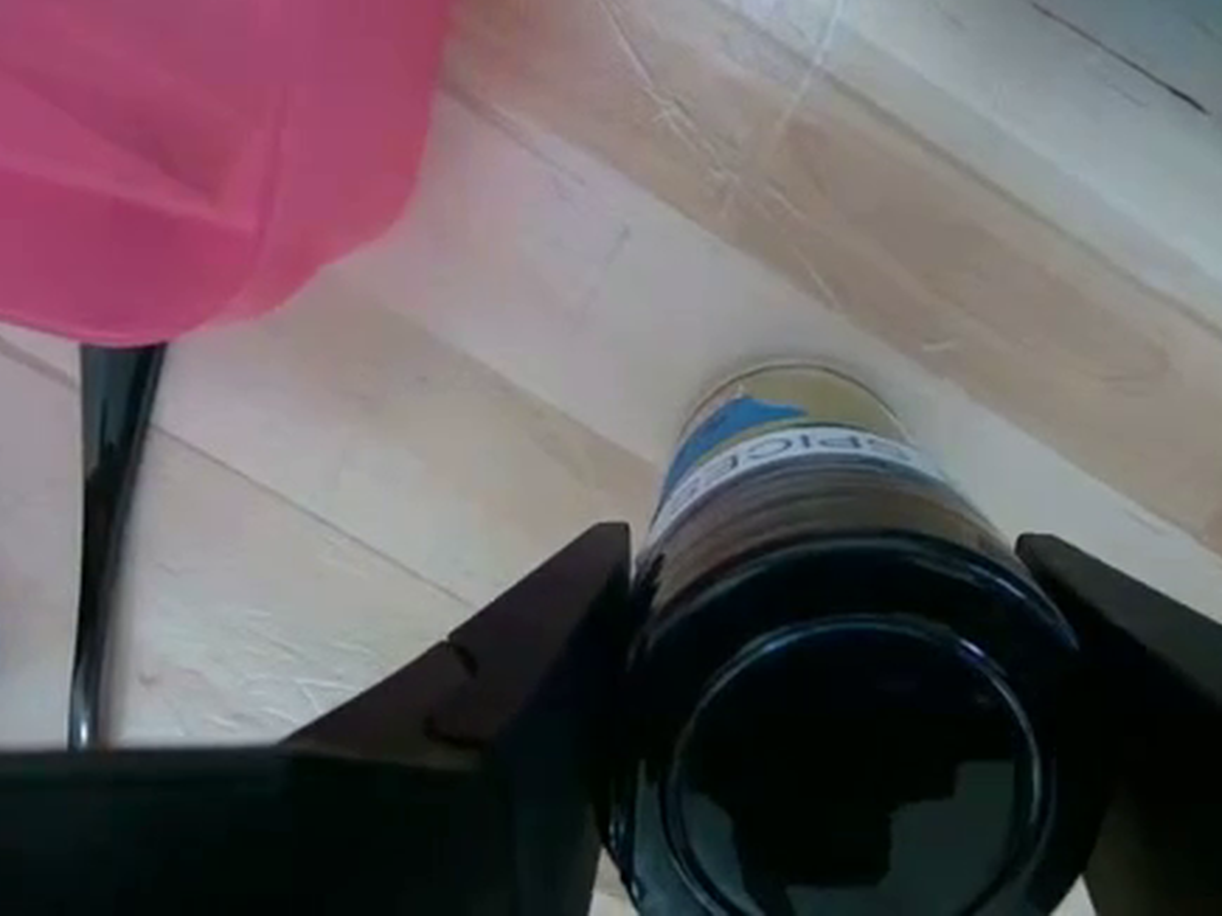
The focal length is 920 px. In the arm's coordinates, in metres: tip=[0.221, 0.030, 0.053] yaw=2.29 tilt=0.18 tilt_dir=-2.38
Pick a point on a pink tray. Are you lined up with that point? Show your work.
Pink tray: pixel (125, 99)
Going straight down, the gripper lands at: (832, 572)
Error right in the picture: about -0.123 m
Error up in the picture: about 0.064 m
Picture right, in the arm's axes = (cos(yaw), sin(yaw)) = (cos(2.29), sin(2.29)) = (-0.659, 0.752)
Picture up, in the arm's axes = (-sin(yaw), cos(yaw)) = (-0.752, -0.659)
Move = error right * picture right + error up * picture up = -0.123 * (-0.659, 0.752) + 0.064 * (-0.752, -0.659) = (0.033, -0.135) m
Target = tip + move = (0.221, 0.030) + (0.033, -0.135) = (0.254, -0.105) m
Distance to move = sqrt(0.033^2 + (-0.135)^2) = 0.139 m
Lined up (within 0.02 m)? 0.139 >= 0.02, so no
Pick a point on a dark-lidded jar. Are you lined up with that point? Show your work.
Dark-lidded jar: pixel (810, 566)
Going straight down, the gripper lands at: (832, 572)
Error right in the picture: about -0.005 m
Error up in the picture: about 0.012 m
Picture right, in the arm's axes = (cos(yaw), sin(yaw)) = (cos(2.29), sin(2.29)) = (-0.659, 0.752)
Picture up, in the arm's axes = (-sin(yaw), cos(yaw)) = (-0.752, -0.659)
Move = error right * picture right + error up * picture up = -0.005 * (-0.659, 0.752) + 0.012 * (-0.752, -0.659) = (-0.006, -0.012) m
Target = tip + move = (0.221, 0.030) + (-0.006, -0.012) = (0.215, 0.018) m
Distance to move = sqrt((-0.006)^2 + (-0.012)^2) = 0.013 m
Lined up (within 0.02 m)? 0.013 < 0.02, so yes
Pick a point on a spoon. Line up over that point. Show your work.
Spoon: pixel (110, 512)
Going straight down, the gripper lands at: (832, 572)
Error right in the picture: about -0.135 m
Error up in the picture: about -0.013 m (measured parallel to the ground, though from here the point appears above the landing spot)
Picture right, in the arm's axes = (cos(yaw), sin(yaw)) = (cos(2.29), sin(2.29)) = (-0.659, 0.752)
Picture up, in the arm's axes = (-sin(yaw), cos(yaw)) = (-0.752, -0.659)
Move = error right * picture right + error up * picture up = -0.135 * (-0.659, 0.752) + (-0.013) * (-0.752, -0.659) = (0.099, -0.093) m
Target = tip + move = (0.221, 0.030) + (0.099, -0.093) = (0.320, -0.063) m
Distance to move = sqrt(0.099^2 + (-0.093)^2) = 0.136 m
Already lined up (within 0.02 m)? 0.136 >= 0.02, so no
